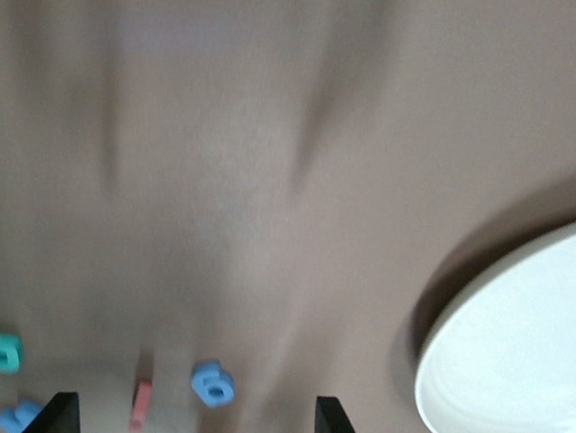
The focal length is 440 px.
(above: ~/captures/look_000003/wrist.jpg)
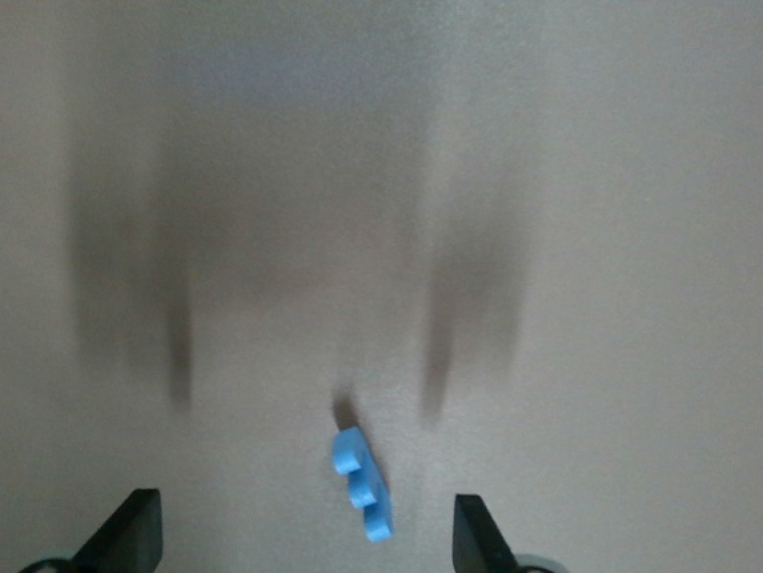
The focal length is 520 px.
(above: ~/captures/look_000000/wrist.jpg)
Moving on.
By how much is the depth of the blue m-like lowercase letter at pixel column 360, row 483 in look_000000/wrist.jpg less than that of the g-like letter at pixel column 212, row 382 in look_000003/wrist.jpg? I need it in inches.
4.4 inches
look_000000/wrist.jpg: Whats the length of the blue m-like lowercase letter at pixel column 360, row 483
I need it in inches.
1.6 inches
